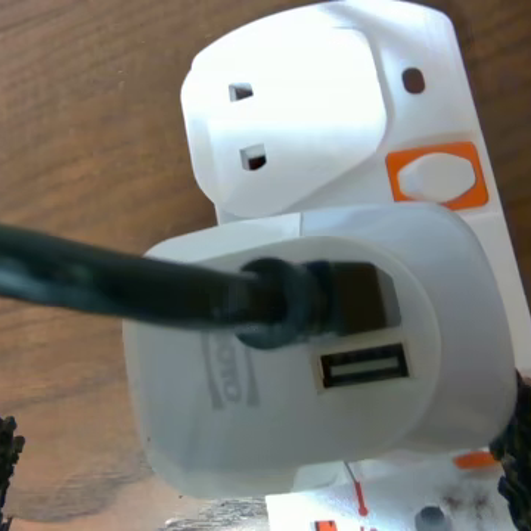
Can you tell me the distance from the gripper's fingers to the white adapter at 406,385?
A) 13 centimeters
B) 4 centimeters
C) 7 centimeters
D) 2 centimeters
B
